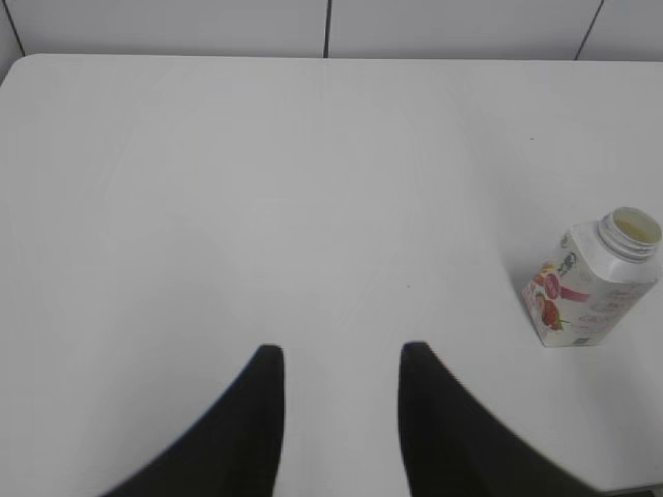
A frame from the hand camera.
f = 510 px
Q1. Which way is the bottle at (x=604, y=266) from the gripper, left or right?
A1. I'd say right.

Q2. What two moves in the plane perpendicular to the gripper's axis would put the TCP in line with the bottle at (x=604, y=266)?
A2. Move the gripper 18.3 centimeters right and 7.3 centimeters down.

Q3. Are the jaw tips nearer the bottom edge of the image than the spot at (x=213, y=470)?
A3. No.

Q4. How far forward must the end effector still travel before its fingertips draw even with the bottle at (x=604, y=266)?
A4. Roughly 22.2 centimeters ahead of the tips.

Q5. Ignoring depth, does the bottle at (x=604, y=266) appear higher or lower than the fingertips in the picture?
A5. The bottle at (x=604, y=266) is higher in the picture.

